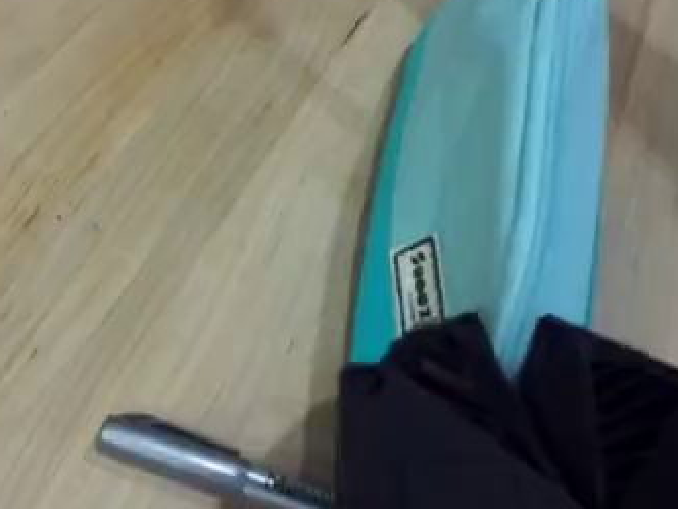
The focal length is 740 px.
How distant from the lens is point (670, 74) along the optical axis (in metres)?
0.408

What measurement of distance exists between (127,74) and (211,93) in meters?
0.033

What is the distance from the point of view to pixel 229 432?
234mm

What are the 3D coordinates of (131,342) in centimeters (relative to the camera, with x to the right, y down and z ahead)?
(-6.7, 2.9, 24.0)

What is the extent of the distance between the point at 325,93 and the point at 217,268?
10.3cm

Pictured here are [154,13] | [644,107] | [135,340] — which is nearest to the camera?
[135,340]

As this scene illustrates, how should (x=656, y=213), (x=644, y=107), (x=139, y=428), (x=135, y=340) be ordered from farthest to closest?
(x=644, y=107) → (x=656, y=213) → (x=135, y=340) → (x=139, y=428)

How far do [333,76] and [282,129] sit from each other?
42 millimetres

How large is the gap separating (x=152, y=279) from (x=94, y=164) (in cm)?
5.0

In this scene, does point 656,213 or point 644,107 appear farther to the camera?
point 644,107

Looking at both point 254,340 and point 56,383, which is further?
point 254,340

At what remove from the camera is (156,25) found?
0.312m

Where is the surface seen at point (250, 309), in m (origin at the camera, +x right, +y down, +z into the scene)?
(-0.031, 0.019, 0.259)

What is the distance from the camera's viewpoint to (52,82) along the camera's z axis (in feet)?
0.925

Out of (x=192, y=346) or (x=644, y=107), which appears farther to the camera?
(x=644, y=107)

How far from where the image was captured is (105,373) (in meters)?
0.232

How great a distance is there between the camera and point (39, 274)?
0.242m

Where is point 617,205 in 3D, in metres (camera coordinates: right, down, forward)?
(0.127, -0.022, 0.343)

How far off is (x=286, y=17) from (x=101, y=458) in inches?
8.35

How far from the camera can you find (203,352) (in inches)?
9.66

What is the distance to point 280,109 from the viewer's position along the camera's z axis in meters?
0.310

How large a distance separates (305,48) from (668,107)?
0.644ft

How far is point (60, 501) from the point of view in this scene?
0.686 feet
